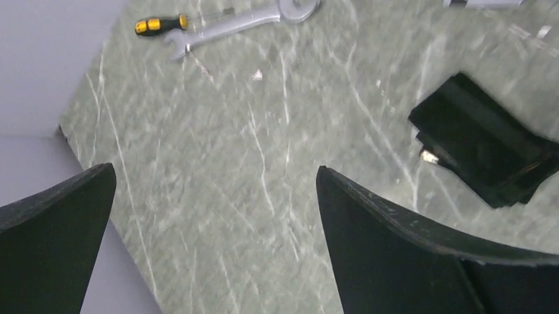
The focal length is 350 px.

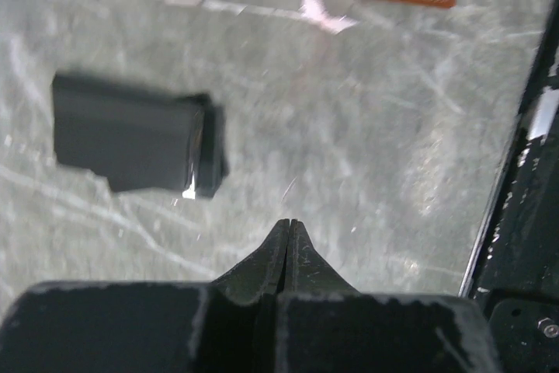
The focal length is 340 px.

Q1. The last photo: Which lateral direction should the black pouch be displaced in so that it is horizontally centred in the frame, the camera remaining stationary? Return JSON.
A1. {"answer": "right"}

